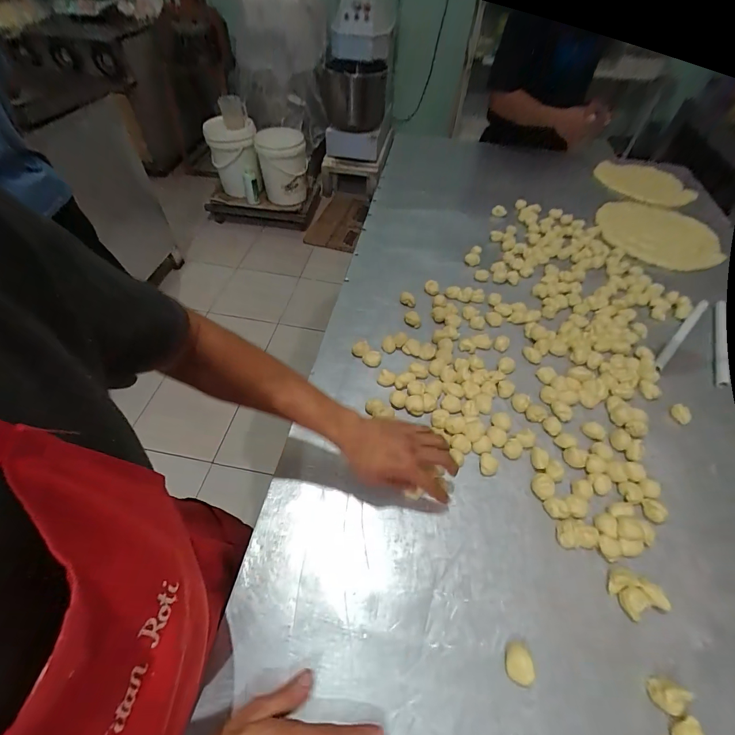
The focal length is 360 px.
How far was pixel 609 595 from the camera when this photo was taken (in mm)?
483

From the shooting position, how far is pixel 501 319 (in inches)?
31.76

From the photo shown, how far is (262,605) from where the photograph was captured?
0.462m

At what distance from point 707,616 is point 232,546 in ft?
2.156

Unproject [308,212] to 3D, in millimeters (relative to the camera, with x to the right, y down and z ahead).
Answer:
(-429, -1122, 2597)

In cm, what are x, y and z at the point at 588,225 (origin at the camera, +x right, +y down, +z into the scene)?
(63.8, -40.9, 103.1)

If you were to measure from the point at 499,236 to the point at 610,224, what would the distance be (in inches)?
13.29

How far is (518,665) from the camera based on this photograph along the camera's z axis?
1.420 feet

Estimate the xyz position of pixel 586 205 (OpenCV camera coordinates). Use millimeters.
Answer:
(747, -552, 1223)

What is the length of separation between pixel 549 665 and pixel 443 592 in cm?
14.1

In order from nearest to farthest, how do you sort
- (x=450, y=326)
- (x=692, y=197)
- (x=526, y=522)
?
(x=526, y=522) → (x=450, y=326) → (x=692, y=197)

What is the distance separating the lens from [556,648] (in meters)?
0.449

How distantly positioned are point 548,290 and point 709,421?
0.400 metres

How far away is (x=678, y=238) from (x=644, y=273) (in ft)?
0.914

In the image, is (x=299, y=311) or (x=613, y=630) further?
(x=299, y=311)

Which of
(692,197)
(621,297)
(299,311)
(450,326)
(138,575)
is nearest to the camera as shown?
(138,575)

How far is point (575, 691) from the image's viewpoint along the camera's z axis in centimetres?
42.4

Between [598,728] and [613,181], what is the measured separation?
1.471 meters

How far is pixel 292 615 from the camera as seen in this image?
18.08 inches

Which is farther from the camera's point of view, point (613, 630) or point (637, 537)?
point (637, 537)

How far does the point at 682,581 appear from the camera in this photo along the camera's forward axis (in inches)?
19.61

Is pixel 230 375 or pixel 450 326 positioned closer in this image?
pixel 230 375

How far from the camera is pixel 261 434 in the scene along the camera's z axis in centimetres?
107.5
